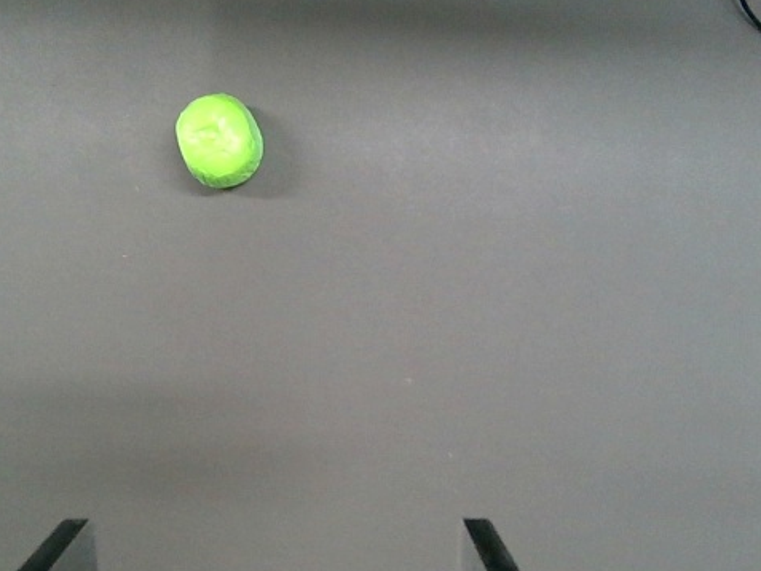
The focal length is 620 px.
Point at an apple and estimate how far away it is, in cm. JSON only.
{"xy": [219, 142], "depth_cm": 48.5}
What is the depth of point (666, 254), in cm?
56.1
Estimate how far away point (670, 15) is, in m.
0.527
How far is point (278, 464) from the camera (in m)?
0.601
